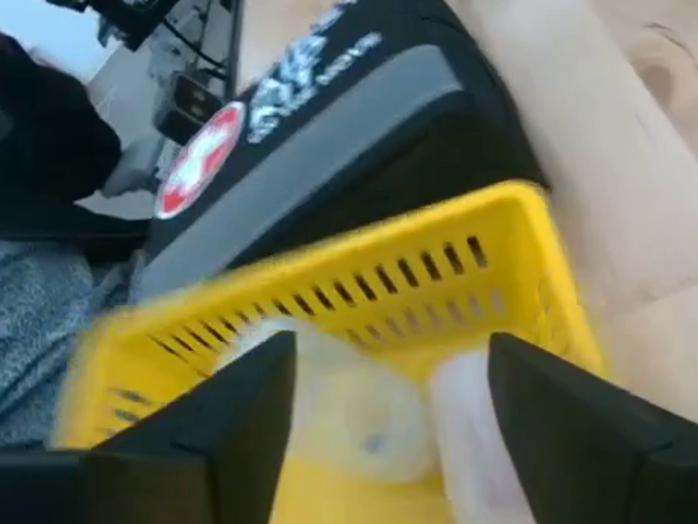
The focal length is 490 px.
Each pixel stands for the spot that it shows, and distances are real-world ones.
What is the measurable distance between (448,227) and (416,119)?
0.038 metres

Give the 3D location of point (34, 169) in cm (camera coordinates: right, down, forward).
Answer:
(-47.4, -13.9, 73.6)

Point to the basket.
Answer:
[326, 299]

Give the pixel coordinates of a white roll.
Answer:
(469, 427)

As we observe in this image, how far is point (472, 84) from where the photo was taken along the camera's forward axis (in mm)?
150

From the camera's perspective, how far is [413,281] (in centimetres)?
15.8

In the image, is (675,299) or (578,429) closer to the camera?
(578,429)

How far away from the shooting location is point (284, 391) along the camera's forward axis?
0.090 metres

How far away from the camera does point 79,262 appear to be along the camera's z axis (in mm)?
731

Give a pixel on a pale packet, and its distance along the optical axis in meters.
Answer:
(334, 415), 0.144 meters

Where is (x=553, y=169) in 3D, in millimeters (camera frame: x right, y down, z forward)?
(77, -35, 182)

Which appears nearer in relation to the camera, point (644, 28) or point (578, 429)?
point (578, 429)

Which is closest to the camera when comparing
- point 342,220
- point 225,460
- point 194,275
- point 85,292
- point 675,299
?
point 225,460

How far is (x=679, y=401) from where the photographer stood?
128mm

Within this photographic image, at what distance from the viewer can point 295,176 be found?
0.598 ft

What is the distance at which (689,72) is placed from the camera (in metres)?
0.160

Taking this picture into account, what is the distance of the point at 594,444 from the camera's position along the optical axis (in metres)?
0.068

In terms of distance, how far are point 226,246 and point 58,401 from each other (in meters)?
0.587

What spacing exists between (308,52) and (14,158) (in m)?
0.687

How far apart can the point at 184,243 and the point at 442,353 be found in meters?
0.122
